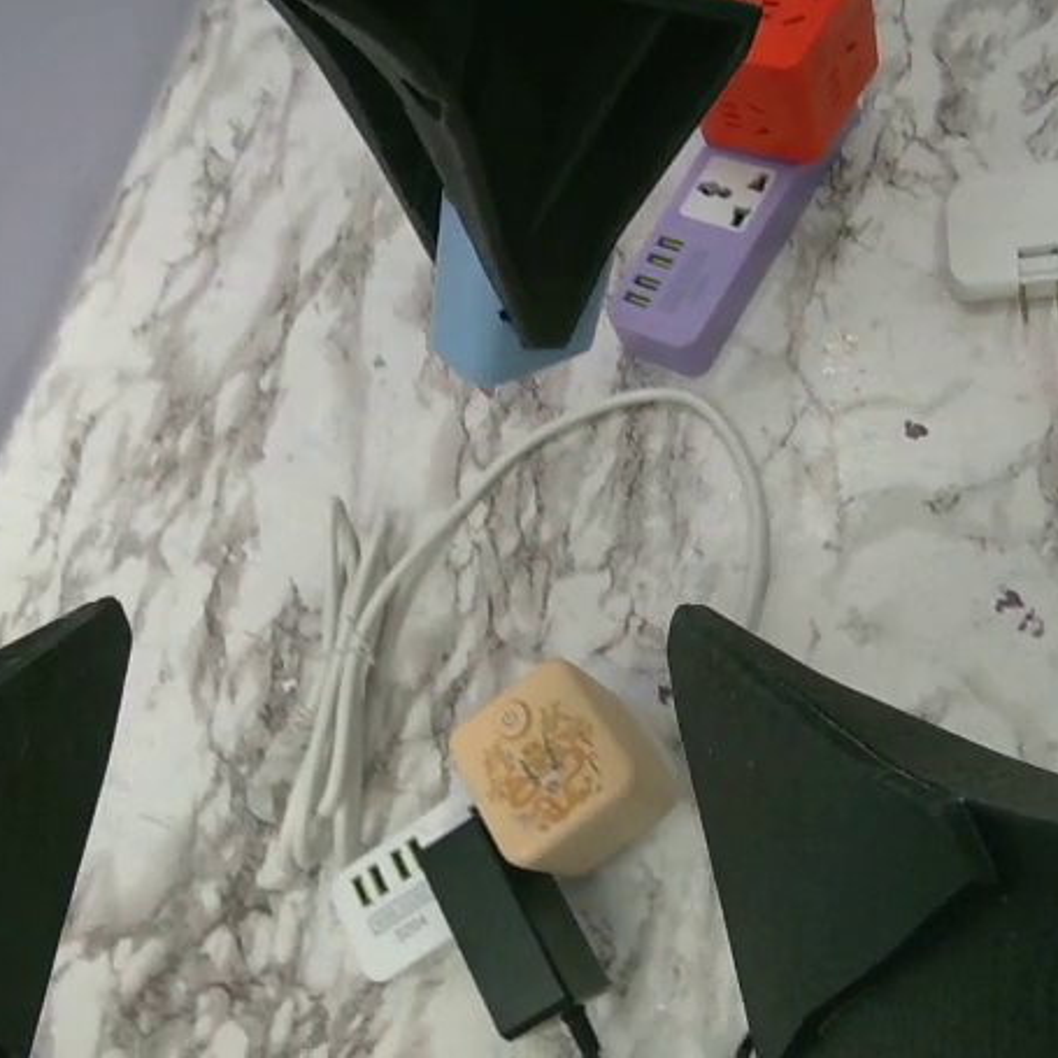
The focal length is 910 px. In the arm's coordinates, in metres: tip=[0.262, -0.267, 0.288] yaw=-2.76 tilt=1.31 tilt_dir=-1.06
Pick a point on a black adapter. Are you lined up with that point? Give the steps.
Black adapter: at (535, 970)
Going straight down, the gripper lands at: (710, 792)
Gap right in the picture ~ -0.054 m
Gap up in the picture ~ -0.064 m
Picture right, in the arm's axes = (cos(yaw), sin(yaw)) = (cos(-2.76), sin(-2.76)) = (-0.928, -0.372)
Picture up, in the arm's axes = (-sin(yaw), cos(yaw)) = (0.372, -0.928)
Move = gap right * picture right + gap up * picture up = -0.054 * (-0.928, -0.372) + (-0.064) * (0.372, -0.928) = (0.026, 0.079) m
Target = tip + move = (0.262, -0.267) + (0.026, 0.079) = (0.288, -0.188) m
Distance to move = sqrt(0.026**2 + 0.079**2) = 0.083 m
Lined up (within 0.02 m)? 0.083 >= 0.02, so no
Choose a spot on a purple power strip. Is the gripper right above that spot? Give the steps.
Purple power strip: at (687, 291)
Going straight down, the gripper lands at: (710, 792)
Gap right in the picture ~ 0.023 m, after correcting for the viewing angle (in raw pixels, the point is left of the landing spot)
Gap up in the picture ~ 0.215 m
Picture right, in the arm's axes = (cos(yaw), sin(yaw)) = (cos(-2.76), sin(-2.76)) = (-0.928, -0.372)
Picture up, in the arm's axes = (-sin(yaw), cos(yaw)) = (0.372, -0.928)
Move = gap right * picture right + gap up * picture up = 0.023 * (-0.928, -0.372) + 0.215 * (0.372, -0.928) = (0.059, -0.208) m
Target = tip + move = (0.262, -0.267) + (0.059, -0.208) = (0.321, -0.475) m
Distance to move = sqrt(0.059**2 + (-0.208)**2) = 0.216 m
Lined up (within 0.02 m)? 0.216 >= 0.02, so no
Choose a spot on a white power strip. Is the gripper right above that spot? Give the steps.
White power strip: at (387, 905)
Going straight down, the gripper lands at: (710, 792)
Gap right in the picture ~ -0.136 m
Gap up in the picture ~ -0.043 m
Picture right, in the arm's axes = (cos(yaw), sin(yaw)) = (cos(-2.76), sin(-2.76)) = (-0.928, -0.372)
Picture up, in the arm's axes = (-sin(yaw), cos(yaw)) = (0.372, -0.928)
Move = gap right * picture right + gap up * picture up = -0.136 * (-0.928, -0.372) + (-0.043) * (0.372, -0.928) = (0.110, 0.090) m
Target = tip + move = (0.262, -0.267) + (0.110, 0.090) = (0.372, -0.177) m
Distance to move = sqrt(0.110**2 + 0.090**2) = 0.142 m
Lined up (within 0.02 m)? 0.142 >= 0.02, so no
